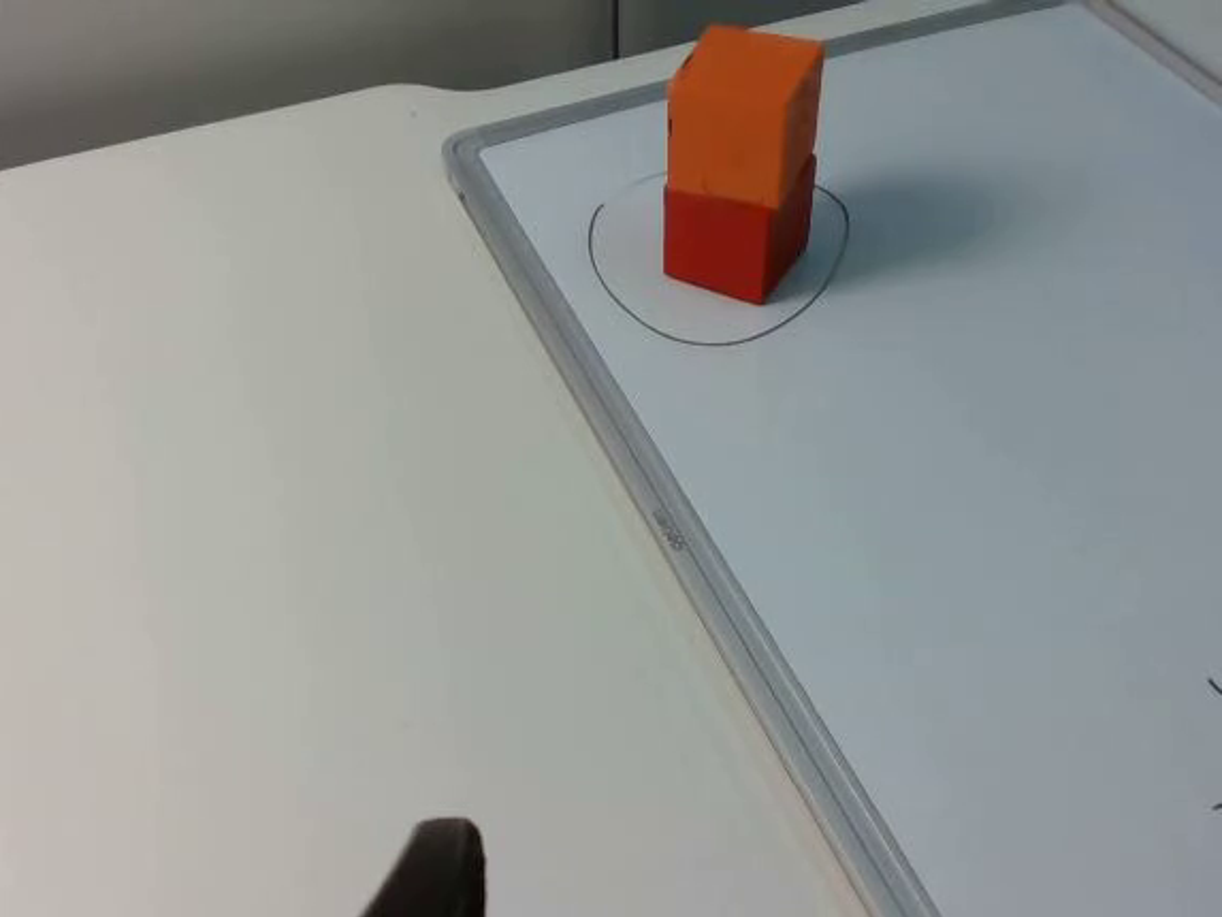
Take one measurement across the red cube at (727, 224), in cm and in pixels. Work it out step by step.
Physical size ≈ 6.7 cm
Edge pixels: (663, 218), (807, 232)
Size in the image = √((807 - 663)² + (232 - 218)²) = 145 px
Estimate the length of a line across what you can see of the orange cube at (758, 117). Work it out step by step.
Physical size ≈ 6.3 cm
Edge pixels: (668, 103), (816, 127)
Size in the image = √((816 - 668)² + (127 - 103)²) = 150 px
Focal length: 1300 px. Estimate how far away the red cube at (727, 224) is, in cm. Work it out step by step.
Depth = focal length · physical size / size in the image = 1300 · 6.7 / 145 = 60.1 cm
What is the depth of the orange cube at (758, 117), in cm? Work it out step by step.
Depth = focal length · physical size / size in the image = 1300 · 6.3 / 150 = 54.6 cm
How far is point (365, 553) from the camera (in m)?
0.505
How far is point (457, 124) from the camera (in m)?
0.704
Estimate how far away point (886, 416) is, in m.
0.534
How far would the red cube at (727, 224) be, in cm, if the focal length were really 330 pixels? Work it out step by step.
Depth = focal length · physical size / size in the image = 330 · 6.7 / 145 = 15.2 cm
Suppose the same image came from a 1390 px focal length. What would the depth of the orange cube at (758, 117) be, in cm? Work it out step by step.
Depth = focal length · physical size / size in the image = 1390 · 6.3 / 150 = 58.4 cm
